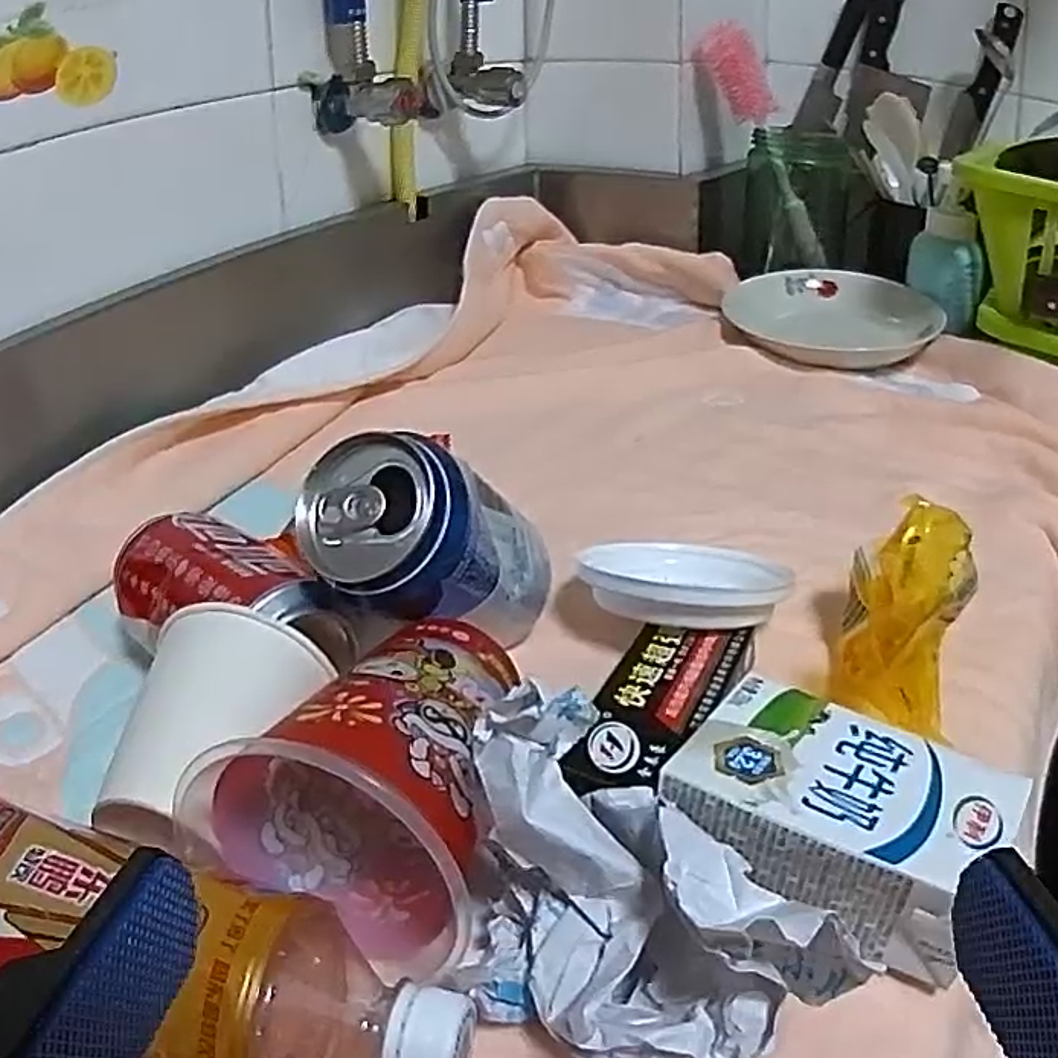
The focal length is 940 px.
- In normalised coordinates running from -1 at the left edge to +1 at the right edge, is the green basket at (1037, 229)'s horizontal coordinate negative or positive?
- Positive
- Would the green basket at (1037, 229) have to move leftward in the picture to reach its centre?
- Yes
